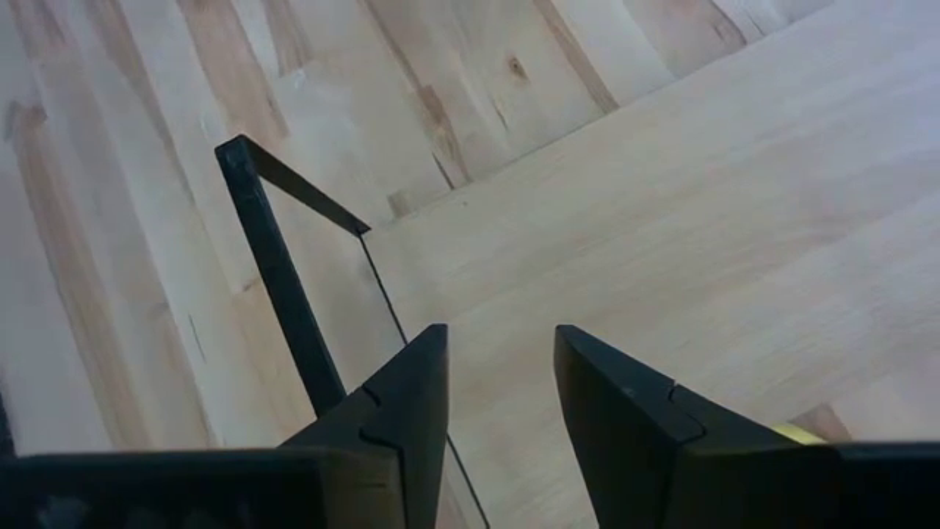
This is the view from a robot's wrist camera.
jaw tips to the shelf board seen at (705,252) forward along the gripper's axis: 16.2 cm
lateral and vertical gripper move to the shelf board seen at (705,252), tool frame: right: 12.5 cm and down: 3.4 cm
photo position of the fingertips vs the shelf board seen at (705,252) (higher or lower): lower
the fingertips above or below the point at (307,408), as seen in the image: above
